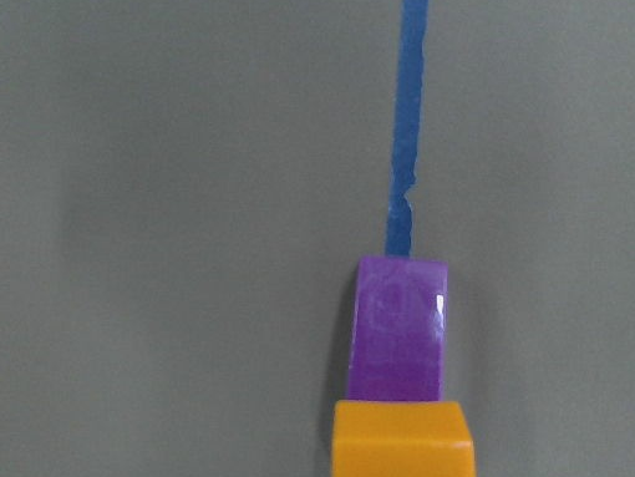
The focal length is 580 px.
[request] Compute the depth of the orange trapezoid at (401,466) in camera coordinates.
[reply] roughly 13.0 cm
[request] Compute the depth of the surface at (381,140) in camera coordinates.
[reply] roughly 22.0 cm
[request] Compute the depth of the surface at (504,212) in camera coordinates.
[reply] roughly 21.4 cm
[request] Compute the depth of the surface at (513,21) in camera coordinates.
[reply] roughly 21.2 cm
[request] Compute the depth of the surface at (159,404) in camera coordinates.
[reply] roughly 23.5 cm
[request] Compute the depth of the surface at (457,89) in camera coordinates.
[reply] roughly 21.5 cm
